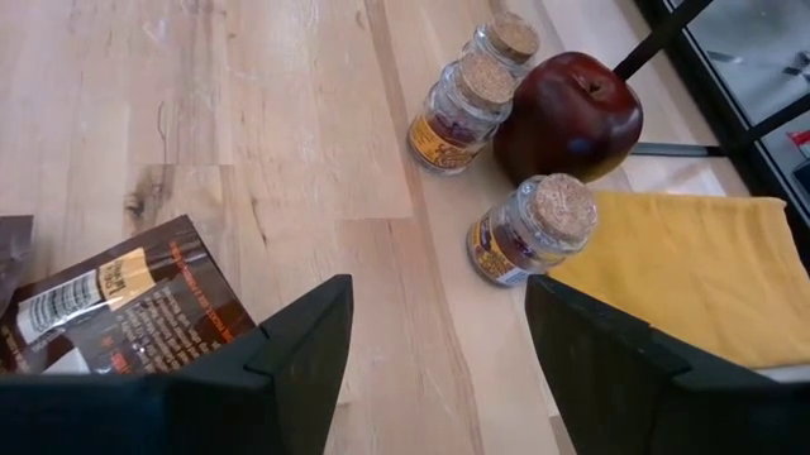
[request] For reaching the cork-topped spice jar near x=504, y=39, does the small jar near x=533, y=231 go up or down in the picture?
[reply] Up
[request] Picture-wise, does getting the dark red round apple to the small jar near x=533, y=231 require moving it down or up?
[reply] Down
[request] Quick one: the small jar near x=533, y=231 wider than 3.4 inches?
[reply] No
